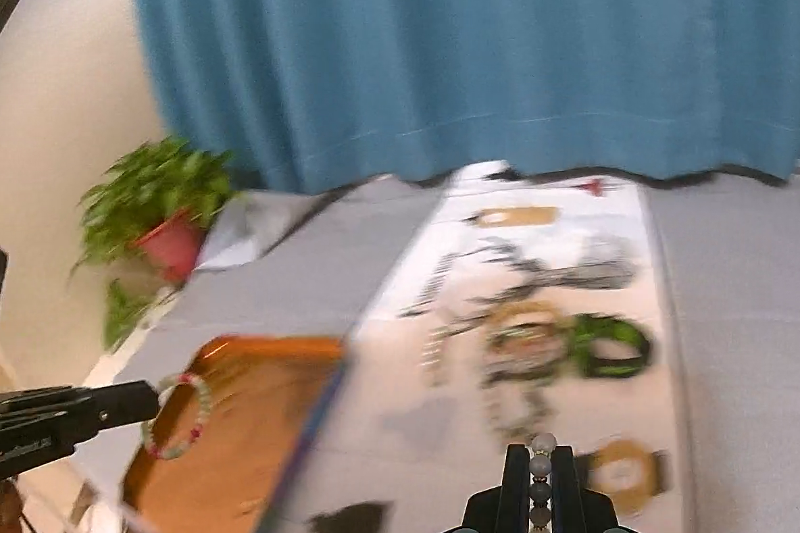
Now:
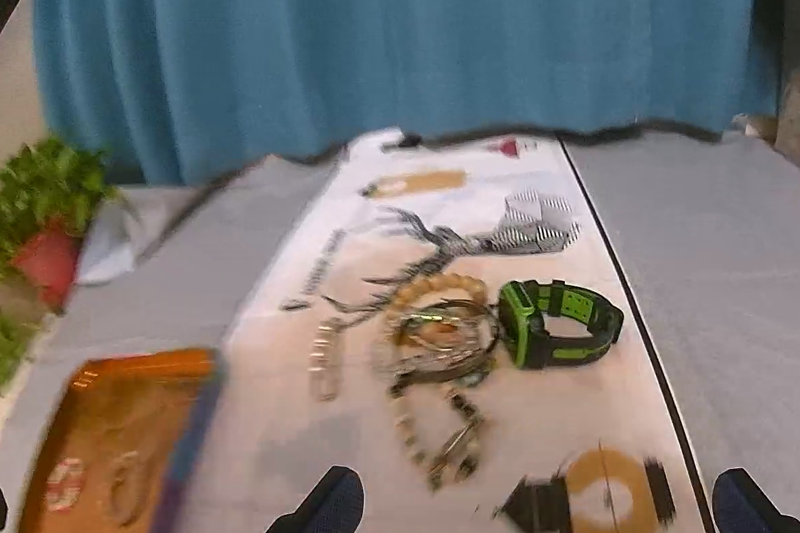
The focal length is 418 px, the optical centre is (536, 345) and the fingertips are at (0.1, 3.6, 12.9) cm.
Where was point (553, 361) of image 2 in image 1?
[602, 374]
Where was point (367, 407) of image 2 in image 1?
[465, 393]
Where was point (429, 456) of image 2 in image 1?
[507, 429]
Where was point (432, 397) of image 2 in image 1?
[513, 390]
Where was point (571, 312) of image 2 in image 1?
[622, 338]
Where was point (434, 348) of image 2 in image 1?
[517, 356]
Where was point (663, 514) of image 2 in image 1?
[661, 488]
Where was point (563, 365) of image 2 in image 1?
[609, 377]
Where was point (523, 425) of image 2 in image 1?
[575, 415]
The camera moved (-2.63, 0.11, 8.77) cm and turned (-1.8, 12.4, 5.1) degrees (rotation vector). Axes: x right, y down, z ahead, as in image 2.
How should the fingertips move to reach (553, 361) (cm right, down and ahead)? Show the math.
In image 1: (602, 374)
Lens distortion: small
Corrected for the turn = (602, 374) rotated by (1.8, -12.4, -5.1) degrees = (513, 359)
Shift in x = 513 - 553 = -40 px
Pixels from centre = 513 - 536 = -23 px
Depth = (focal length × move right - pixels from centre × move ahead) / shift = (418 × (-2.63) - (-23) × 8.77) / (-40) = (-1099.34 - (-201.71)) / (-40) = -897.63 / (-40) = 22.4 cm
Right of the camera = (x - centre x) × depth / focal length = (553 - 536) × 22.4 / 418 = 0.9 cm
Down from the camera = (y - centre y) × depth / focal length = (361 - 345) × 22.4 / 418 = 0.9 cm
Offset = (right, down, depth) - fingertips = (0.9, 0.9, 22.4) - (0.1, 3.6, 12.9) = (0.8, -2.7, 9.5) cm
Would the fingertips close on that exact spot? no
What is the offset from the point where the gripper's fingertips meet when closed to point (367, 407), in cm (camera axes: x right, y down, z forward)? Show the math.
In image 1: (465, 393)
Lens distortion: too large to triangulate
Depth by eye ≈ 22.1 cm
Right of the camera ≈ -9.5 cm
Down from the camera ≈ 3.5 cm
Offset = (right, down, depth) - fingertips = (-9.5, 3.5, 22.1) - (0.1, 3.6, 12.9) = (-9.6, -0.1, 9.2) cm
Would the fingertips close on that exact spot? no
